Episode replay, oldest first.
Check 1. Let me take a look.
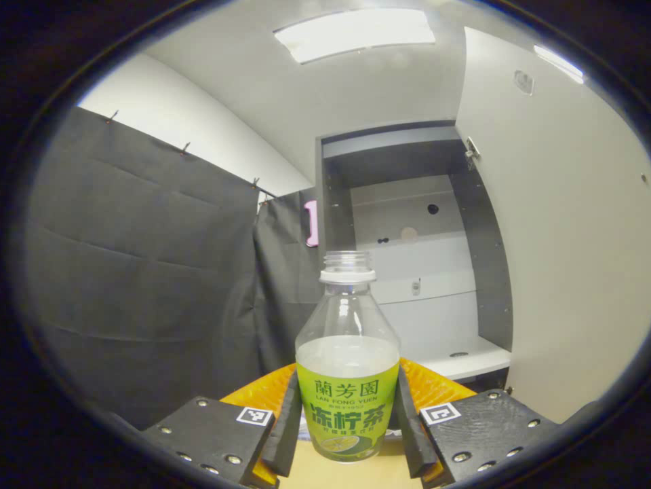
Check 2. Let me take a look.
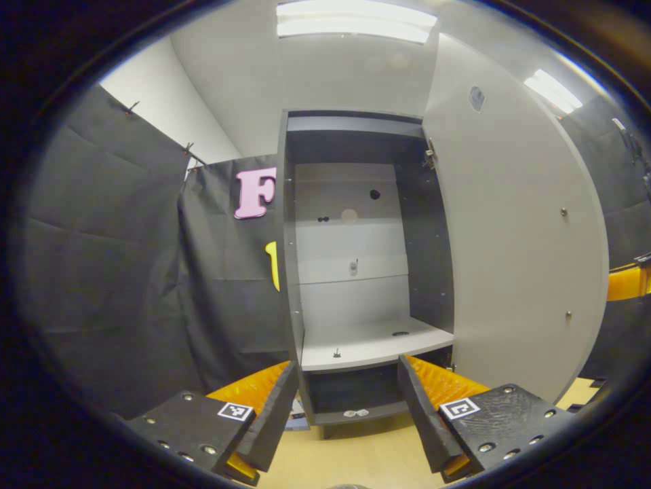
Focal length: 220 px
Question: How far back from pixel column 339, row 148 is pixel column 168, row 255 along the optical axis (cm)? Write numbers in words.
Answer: Twenty-eight centimetres

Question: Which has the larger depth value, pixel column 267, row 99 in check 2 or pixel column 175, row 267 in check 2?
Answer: Pixel column 267, row 99 in check 2

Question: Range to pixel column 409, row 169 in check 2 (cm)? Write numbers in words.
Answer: Sixty-five centimetres

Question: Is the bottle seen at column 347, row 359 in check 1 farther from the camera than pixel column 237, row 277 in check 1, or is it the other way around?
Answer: Pixel column 237, row 277 in check 1

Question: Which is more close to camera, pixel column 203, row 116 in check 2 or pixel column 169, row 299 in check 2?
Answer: Pixel column 169, row 299 in check 2

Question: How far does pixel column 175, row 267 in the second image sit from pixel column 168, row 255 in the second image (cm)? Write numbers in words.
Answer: Nine centimetres

